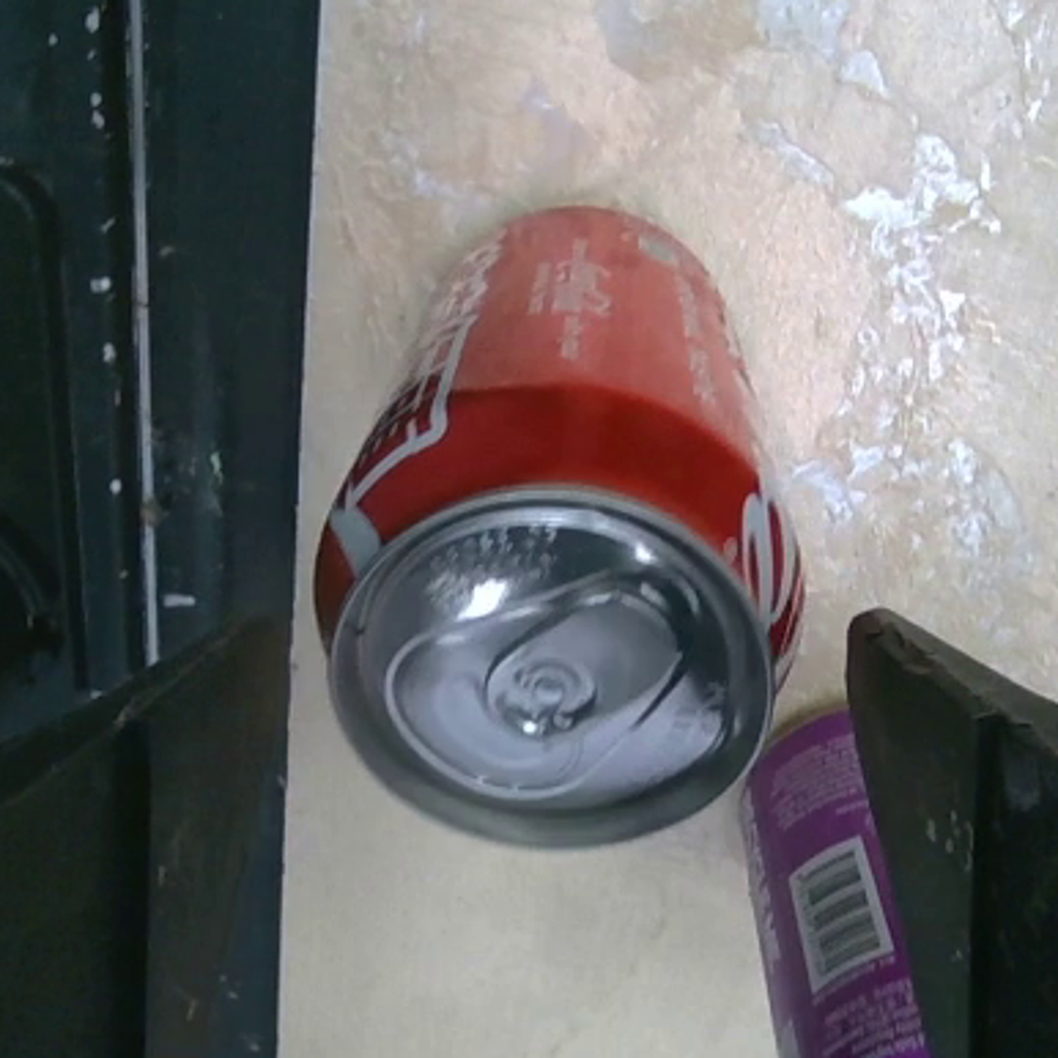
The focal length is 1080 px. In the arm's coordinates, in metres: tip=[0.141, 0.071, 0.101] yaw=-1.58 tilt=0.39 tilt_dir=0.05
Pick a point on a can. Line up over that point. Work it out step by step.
Can: pixel (560, 590)
Where the gripper would land: (560, 630)
Offset right in the picture: about 0.001 m
Offset up in the picture: about 0.019 m
Picture right, in the arm's axes = (cos(yaw), sin(yaw)) = (cos(-1.58), sin(-1.58)) = (-0.009, -1.000)
Picture up, in the arm's axes = (-sin(yaw), cos(yaw)) = (1.000, -0.009)
Move = offset right * picture right + offset up * picture up = 0.001 * (-0.009, -1.000) + 0.019 * (1.000, -0.009) = (0.019, -0.001) m
Goal = tip + move = (0.141, 0.071) + (0.019, -0.001) = (0.160, 0.070) m
Distance to move = sqrt(0.019^2 + (-0.001)^2) = 0.019 m
Lined up already (within 0.02 m)? 0.019 < 0.02, so yes
